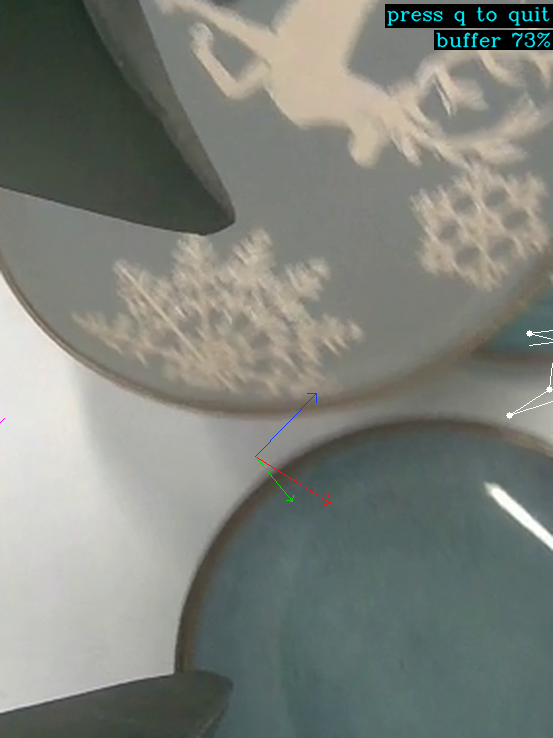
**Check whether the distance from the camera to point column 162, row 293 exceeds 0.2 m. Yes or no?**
Yes.

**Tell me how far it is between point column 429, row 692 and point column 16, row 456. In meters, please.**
About 0.227 m.

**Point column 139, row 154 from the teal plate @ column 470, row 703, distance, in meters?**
About 0.263 m.

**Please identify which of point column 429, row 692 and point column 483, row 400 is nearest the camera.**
Point column 429, row 692.

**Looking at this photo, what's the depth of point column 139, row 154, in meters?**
About 0.118 m.

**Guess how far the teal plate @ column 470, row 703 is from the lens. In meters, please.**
About 0.294 m.

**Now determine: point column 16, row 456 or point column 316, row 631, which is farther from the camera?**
Point column 16, row 456.

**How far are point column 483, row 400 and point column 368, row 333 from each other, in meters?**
About 0.179 m.

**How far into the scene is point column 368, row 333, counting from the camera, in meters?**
About 0.237 m.

